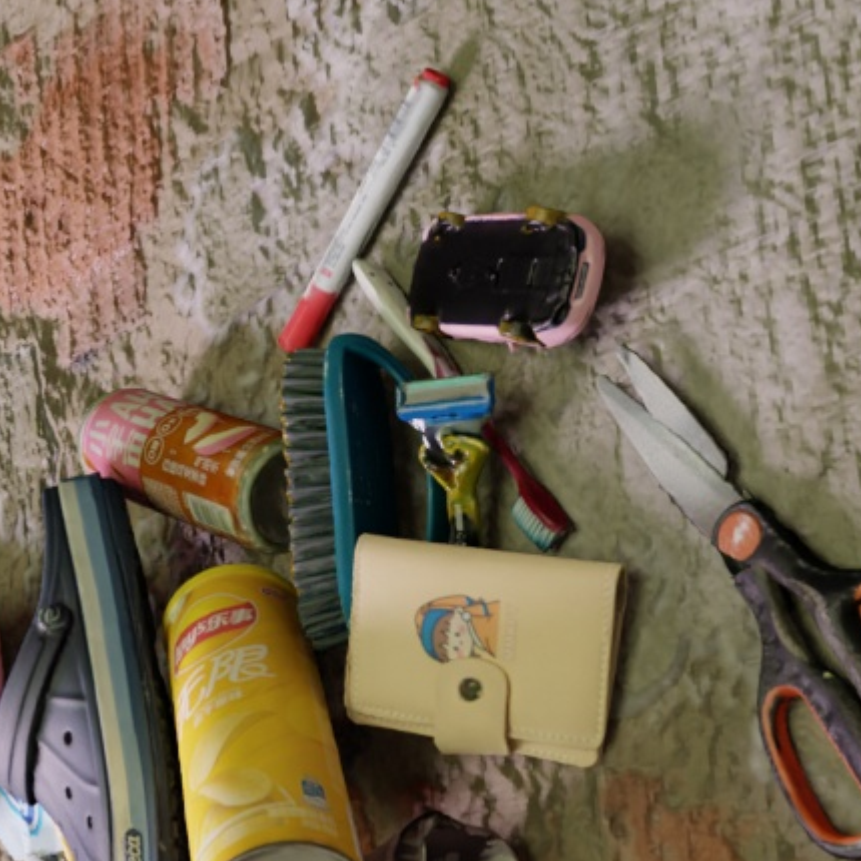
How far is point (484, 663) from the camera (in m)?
0.74
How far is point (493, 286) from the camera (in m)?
0.75
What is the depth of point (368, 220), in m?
0.84
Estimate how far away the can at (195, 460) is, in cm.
90.7
